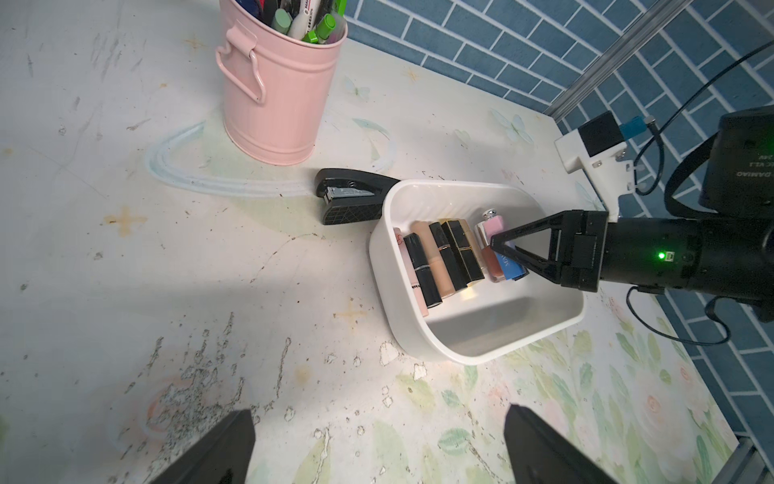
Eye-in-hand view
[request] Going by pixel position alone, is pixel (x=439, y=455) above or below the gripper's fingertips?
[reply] below
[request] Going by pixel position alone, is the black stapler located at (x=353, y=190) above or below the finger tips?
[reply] above
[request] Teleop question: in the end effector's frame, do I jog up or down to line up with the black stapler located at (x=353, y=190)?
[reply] up
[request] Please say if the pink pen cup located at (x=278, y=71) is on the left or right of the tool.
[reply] left
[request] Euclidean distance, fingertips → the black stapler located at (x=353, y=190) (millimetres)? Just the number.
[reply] 221
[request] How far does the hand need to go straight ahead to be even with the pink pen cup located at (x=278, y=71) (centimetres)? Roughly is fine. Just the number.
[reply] 17
